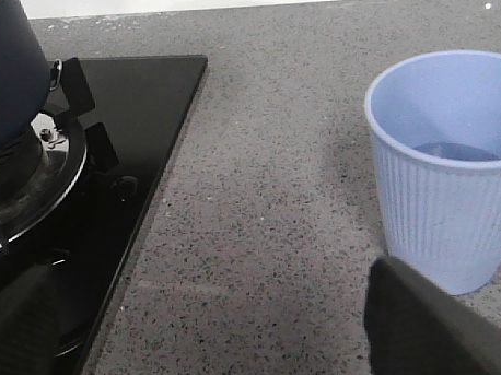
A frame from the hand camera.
The remaining forward travel before the fingers are even with the light blue ribbed cup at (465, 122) is 17 centimetres.
Taken left-right from the claw, the light blue ribbed cup is located 13 centimetres to the right.
